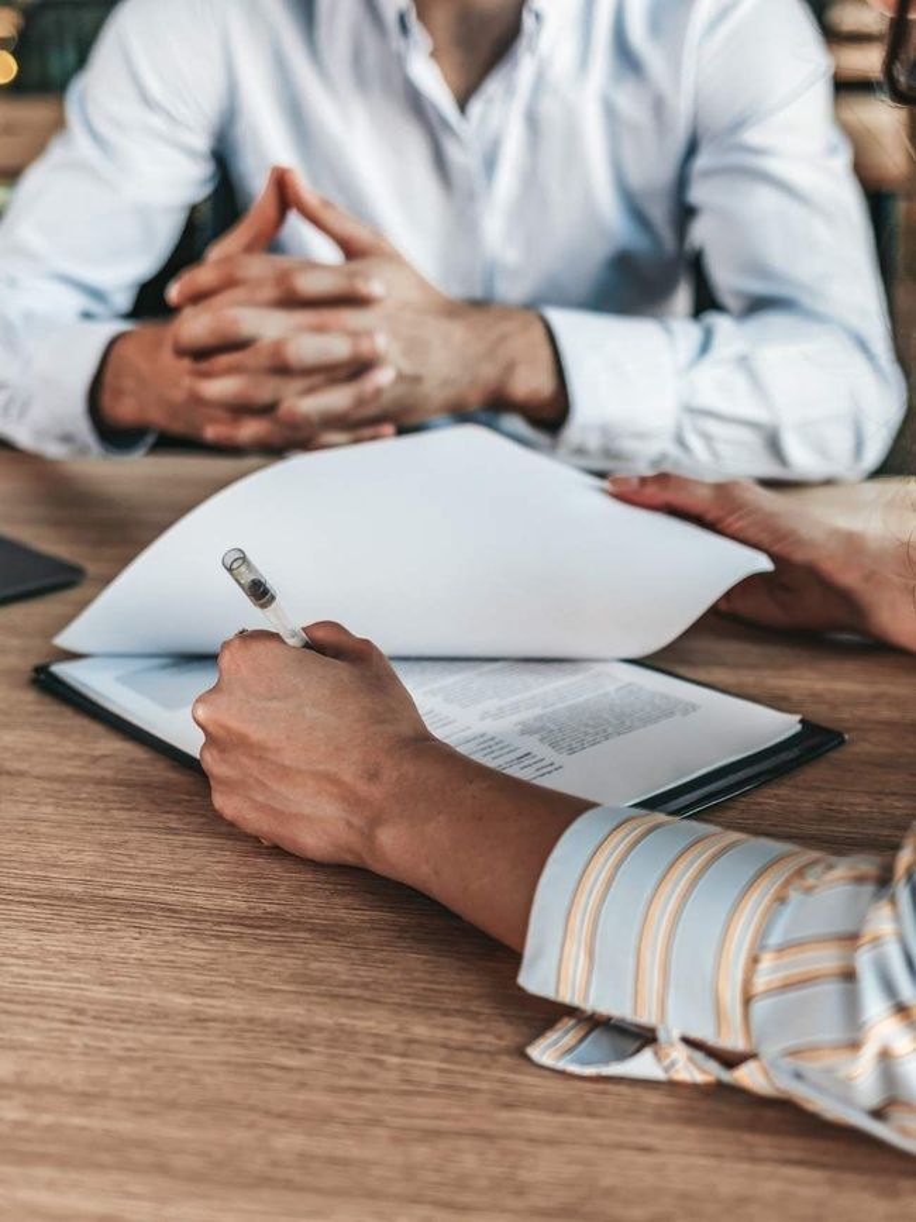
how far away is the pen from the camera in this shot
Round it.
34 inches
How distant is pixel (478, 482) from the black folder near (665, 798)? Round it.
11 inches
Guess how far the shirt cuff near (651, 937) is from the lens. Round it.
28 inches
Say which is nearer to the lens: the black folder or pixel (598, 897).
Pixel (598, 897)
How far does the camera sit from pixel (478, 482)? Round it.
43 inches
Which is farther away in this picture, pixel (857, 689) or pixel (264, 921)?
Pixel (857, 689)
